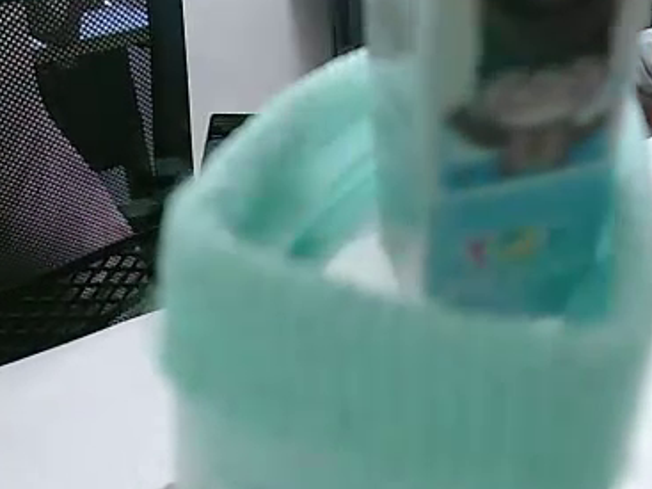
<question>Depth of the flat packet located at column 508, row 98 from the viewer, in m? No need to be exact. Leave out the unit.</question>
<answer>0.06</answer>
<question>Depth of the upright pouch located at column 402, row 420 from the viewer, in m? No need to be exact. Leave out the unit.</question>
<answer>0.06</answer>
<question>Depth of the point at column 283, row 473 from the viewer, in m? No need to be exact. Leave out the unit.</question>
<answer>0.06</answer>
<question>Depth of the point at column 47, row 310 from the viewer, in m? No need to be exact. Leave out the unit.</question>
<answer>0.65</answer>
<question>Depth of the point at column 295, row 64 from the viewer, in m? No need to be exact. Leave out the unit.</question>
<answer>2.49</answer>
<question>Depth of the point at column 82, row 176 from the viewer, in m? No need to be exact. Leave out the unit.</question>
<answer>0.66</answer>
